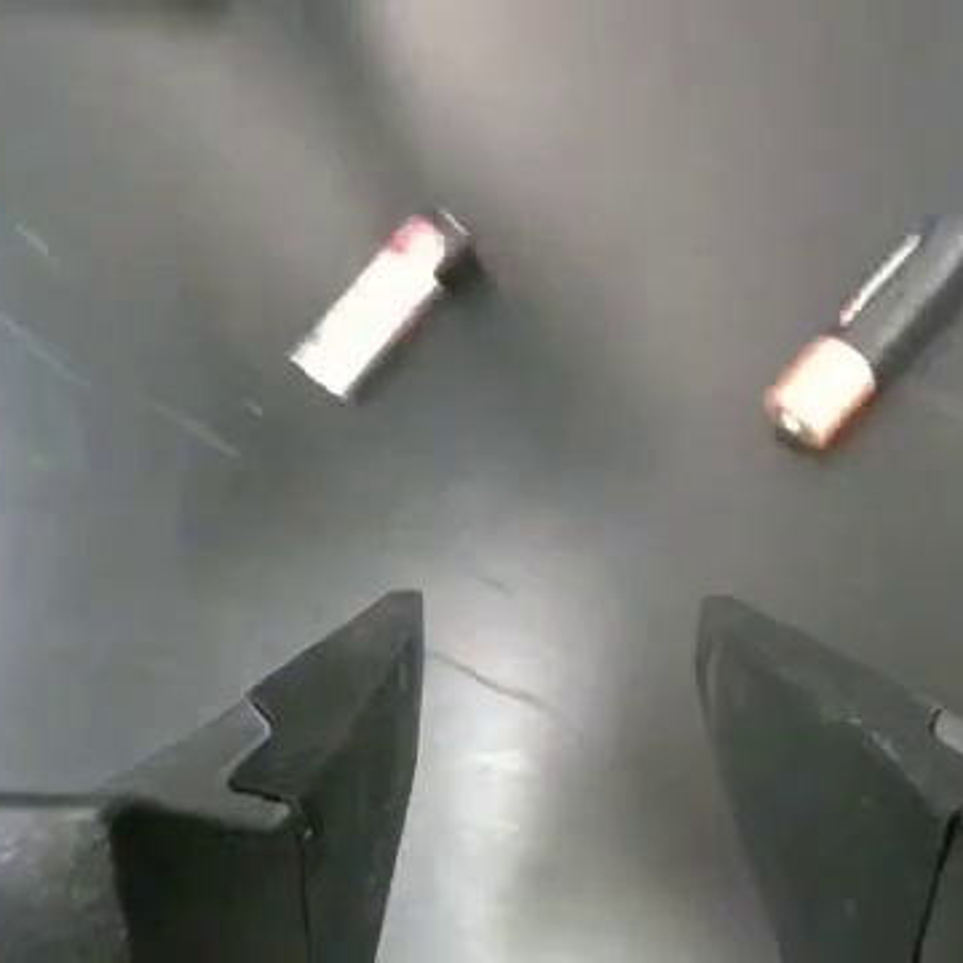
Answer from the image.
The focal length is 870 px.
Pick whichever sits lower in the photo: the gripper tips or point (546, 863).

point (546, 863)

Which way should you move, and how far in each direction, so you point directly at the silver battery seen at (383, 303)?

left: 3.4 centimeters, up: 2.6 centimeters

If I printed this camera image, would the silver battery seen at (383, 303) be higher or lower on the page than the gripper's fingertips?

higher

